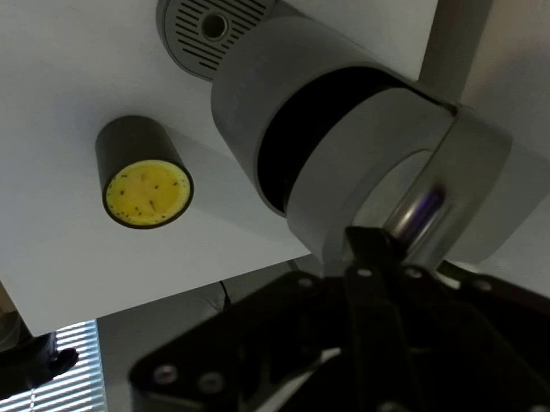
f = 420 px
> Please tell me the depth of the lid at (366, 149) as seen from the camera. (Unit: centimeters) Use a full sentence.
From the viewpoint of this photo, the lid at (366, 149) is 20.9 centimeters away.
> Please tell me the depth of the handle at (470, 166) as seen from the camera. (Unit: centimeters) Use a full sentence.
From the viewpoint of this photo, the handle at (470, 166) is 18.8 centimeters away.
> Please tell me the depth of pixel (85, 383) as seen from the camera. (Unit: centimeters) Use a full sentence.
From the viewpoint of this photo, pixel (85, 383) is 105.5 centimeters away.
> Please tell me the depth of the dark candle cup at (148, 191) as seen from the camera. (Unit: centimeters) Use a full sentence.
From the viewpoint of this photo, the dark candle cup at (148, 191) is 44.7 centimeters away.
